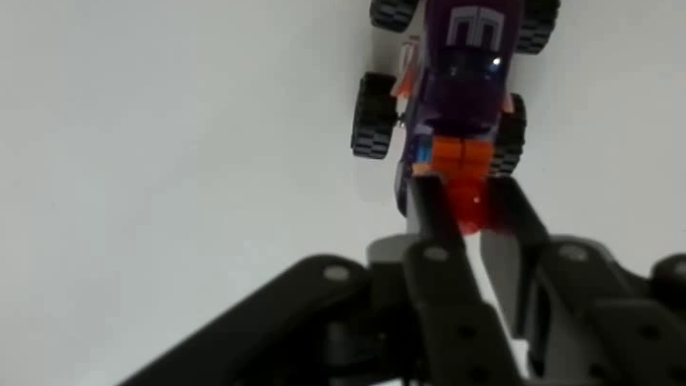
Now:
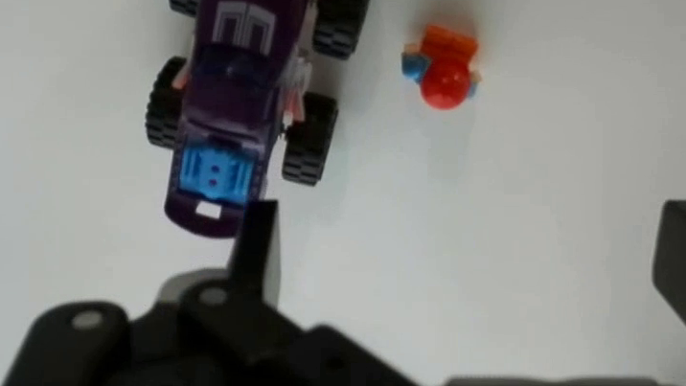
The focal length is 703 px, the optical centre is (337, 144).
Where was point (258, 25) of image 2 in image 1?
[488, 25]
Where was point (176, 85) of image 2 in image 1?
[393, 93]
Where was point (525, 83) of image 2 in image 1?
out of view
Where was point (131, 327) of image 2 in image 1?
on the gripper
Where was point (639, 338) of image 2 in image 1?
out of view
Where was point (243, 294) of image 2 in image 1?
on the gripper
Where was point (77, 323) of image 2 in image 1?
on the gripper
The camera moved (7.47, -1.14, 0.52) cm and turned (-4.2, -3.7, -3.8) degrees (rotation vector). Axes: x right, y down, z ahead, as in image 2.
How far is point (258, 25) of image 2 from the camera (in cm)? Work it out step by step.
Match in image 1: (488, 25)
Lens distortion: small
Without the rotation = (488, 25) rotated by (4.2, 3.7, 3.8) degrees = (548, -19)
Shift in x = 548 − 258 = 290 px
Pixels from centre = 548 − 337 = 211 px
Depth = (focal length × move right − pixels from centre × move ahead) / shift = (703 × 7.47 − 211 × 0.52) / 290 = (5251.41 − 109.72) / 290 = 5141.69 / 290 = 17.7 cm
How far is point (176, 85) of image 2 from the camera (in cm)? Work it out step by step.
Match in image 1: (393, 93)
Lens distortion: small
Without the rotation = (393, 93) rotated by (4.2, 3.7, 3.8) degrees = (445, 46)
Shift in x = 445 − 176 = 269 px
Pixels from centre = 445 − 337 = 108 px
Depth = (focal length × move right − pixels from centre × move ahead) / shift = (703 × 7.47 − 108 × 0.52) / 269 = (5251.41 − 56.16) / 269 = 5195.25 / 269 = 19.3 cm
